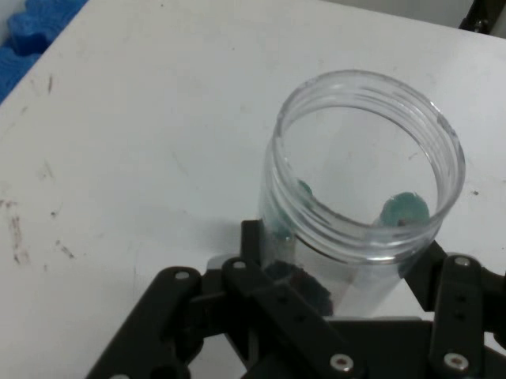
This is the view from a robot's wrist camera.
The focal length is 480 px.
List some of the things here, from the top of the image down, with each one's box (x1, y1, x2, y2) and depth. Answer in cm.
blue foam piece: [8, 0, 87, 55]; 67.7 cm
blue foam piece: [0, 47, 40, 103]; 63.0 cm

